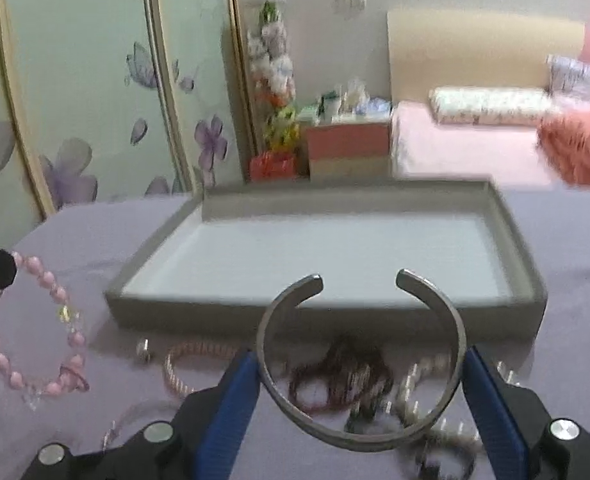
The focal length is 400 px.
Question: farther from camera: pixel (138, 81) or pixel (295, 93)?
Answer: pixel (295, 93)

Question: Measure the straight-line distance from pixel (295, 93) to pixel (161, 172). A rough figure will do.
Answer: 1.0 m

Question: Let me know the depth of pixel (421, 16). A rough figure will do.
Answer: 1.8 m

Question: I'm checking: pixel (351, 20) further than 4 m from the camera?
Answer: no

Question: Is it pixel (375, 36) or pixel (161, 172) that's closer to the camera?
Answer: pixel (161, 172)

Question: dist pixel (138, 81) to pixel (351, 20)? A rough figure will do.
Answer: 1.3 m

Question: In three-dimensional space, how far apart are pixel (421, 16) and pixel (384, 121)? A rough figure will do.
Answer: 0.7 m

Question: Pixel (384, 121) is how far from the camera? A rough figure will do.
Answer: 1.9 m

